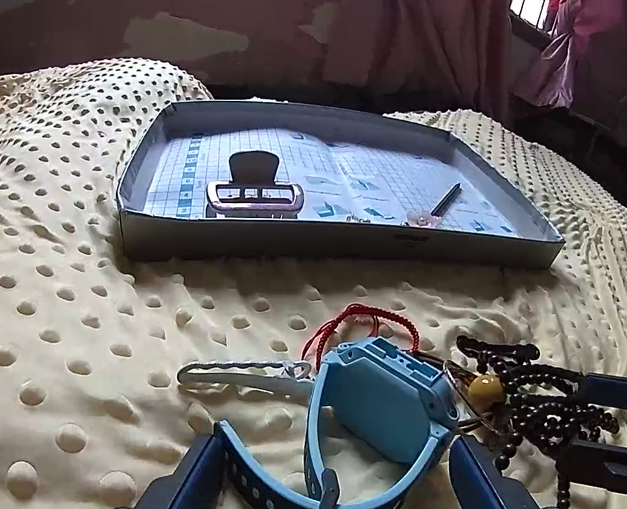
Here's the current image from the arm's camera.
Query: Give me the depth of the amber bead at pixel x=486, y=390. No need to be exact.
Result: 14 centimetres
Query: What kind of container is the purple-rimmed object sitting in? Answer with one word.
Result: tray
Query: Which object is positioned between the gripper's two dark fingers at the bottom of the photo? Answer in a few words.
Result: a light blue watch
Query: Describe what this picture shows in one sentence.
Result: A light blue watch, a red cord, a white clip-like item and black beads lie on a cream dotted bedspread in front of a shallow grey tray holding a purple-rimmed object and a dark pen-like stick on patterned paper.
